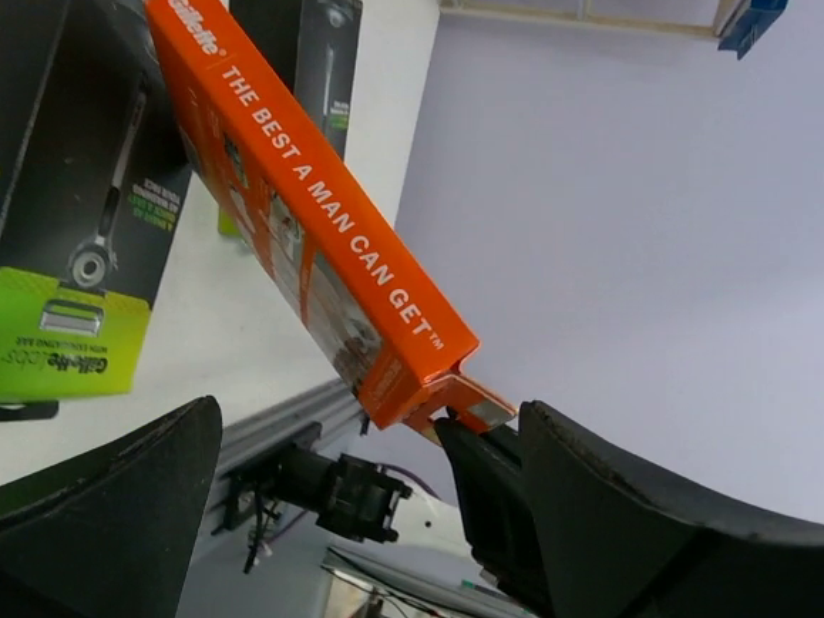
Q: What is the projected distance from the fingertips to the black-and-lime pack @ [66, 174] along the approach direction in metres?
A: 0.111m
Q: How far across, left or right, is the black-and-lime pack @ [66, 174] from the jaws in metres?
A: left by 0.128m
Q: How far in the gripper's pointing direction does the orange pack @ [382, 321] lie beyond the fingertips in metres?
A: 0.037m
Q: How far left or right of the fingertips is the orange pack @ [382, 321] in metres?
A: right by 0.002m
